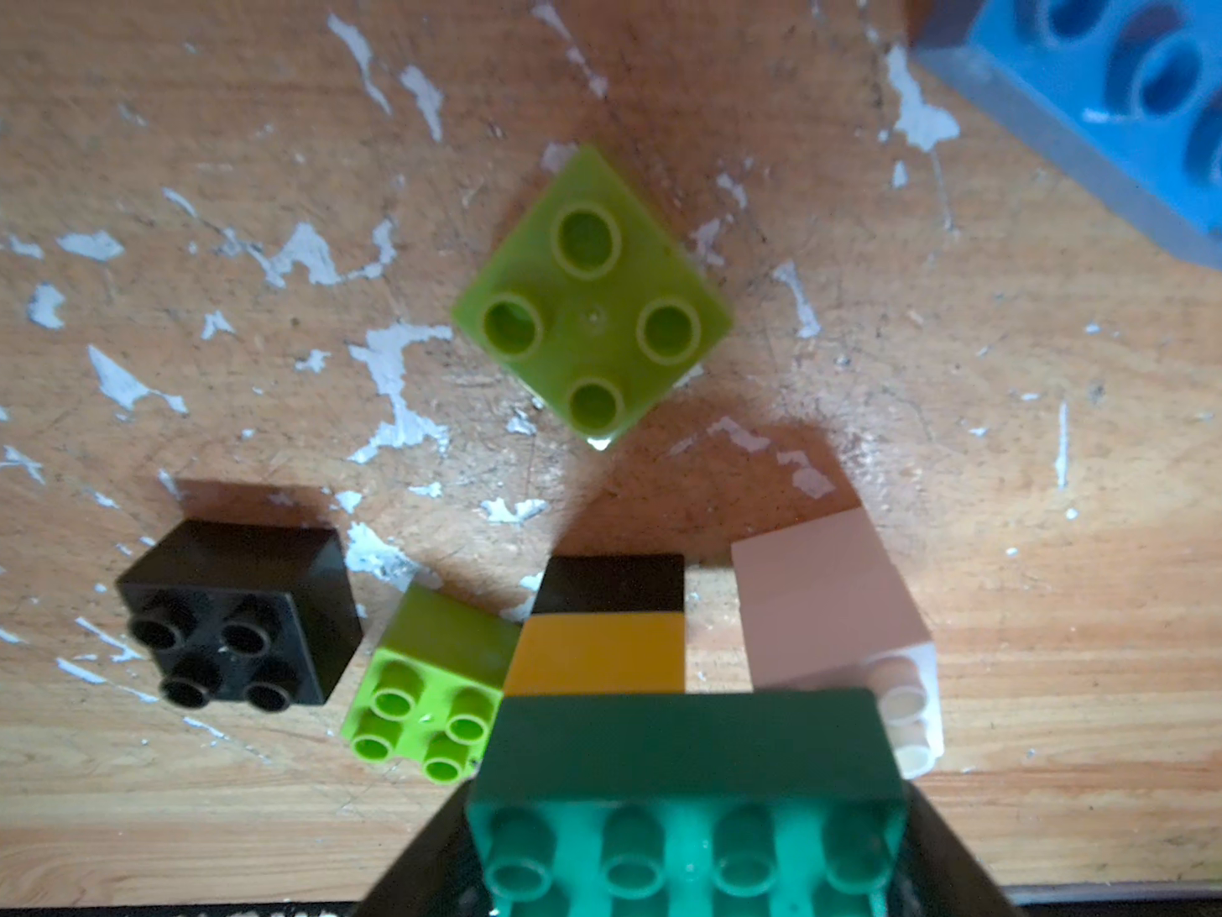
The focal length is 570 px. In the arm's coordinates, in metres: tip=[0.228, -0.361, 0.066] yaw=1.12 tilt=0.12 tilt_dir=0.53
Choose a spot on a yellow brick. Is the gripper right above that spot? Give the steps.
Yellow brick: pixel (580, 652)
Where the gripper would land: (682, 807)
Offset right in the picture ~ -0.016 m
Offset up in the picture ~ 0.013 m
Picture right, in the arm's axes = (cos(yaw), sin(yaw)) = (cos(1.12), sin(1.12)) = (0.436, 0.900)
Picture up, in the arm's axes = (-sin(yaw), cos(yaw)) = (-0.900, 0.436)
Move = offset right * picture right + offset up * picture up = -0.016 * (0.436, 0.900) + 0.013 * (-0.900, 0.436) = (-0.019, -0.009) m
Goal = tip + move = (0.228, -0.361) + (-0.019, -0.009) = (0.209, -0.370) m
Length of the move = sqrt((-0.019)**2 + (-0.009)**2) = 0.021 m
Lined up (within 0.02 m)? 0.021 >= 0.02, so no
